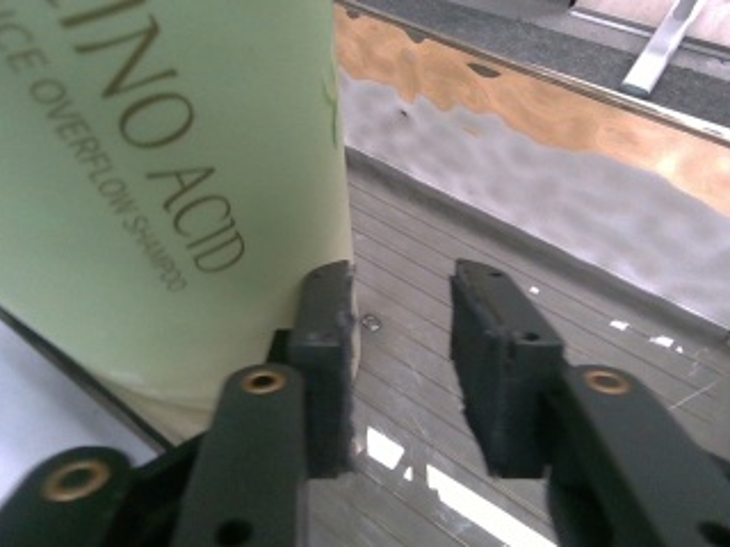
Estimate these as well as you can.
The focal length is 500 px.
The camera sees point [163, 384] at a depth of 10.3 centimetres.
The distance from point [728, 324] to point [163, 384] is 19.7 centimetres.
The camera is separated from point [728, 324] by 18.6 centimetres.
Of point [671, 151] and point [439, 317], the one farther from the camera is point [439, 317].
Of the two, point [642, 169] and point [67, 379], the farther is point [67, 379].
